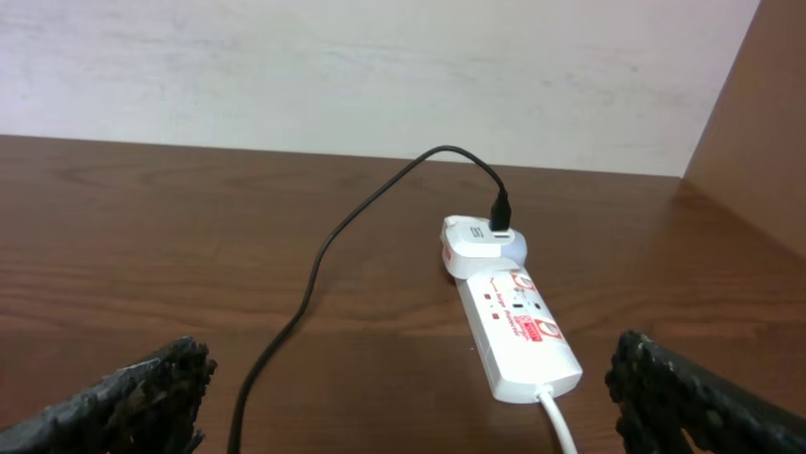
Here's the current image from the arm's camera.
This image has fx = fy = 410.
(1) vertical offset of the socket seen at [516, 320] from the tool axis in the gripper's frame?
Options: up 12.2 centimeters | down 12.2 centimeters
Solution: down 12.2 centimeters
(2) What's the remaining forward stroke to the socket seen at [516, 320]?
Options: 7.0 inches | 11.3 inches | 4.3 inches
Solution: 7.0 inches
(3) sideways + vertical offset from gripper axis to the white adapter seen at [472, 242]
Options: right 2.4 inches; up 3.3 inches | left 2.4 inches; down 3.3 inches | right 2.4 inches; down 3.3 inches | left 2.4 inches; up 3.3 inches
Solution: right 2.4 inches; down 3.3 inches
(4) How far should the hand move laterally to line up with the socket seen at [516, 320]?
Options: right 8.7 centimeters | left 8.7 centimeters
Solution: right 8.7 centimeters
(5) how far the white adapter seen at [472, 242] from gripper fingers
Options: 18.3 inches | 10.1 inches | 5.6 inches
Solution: 10.1 inches
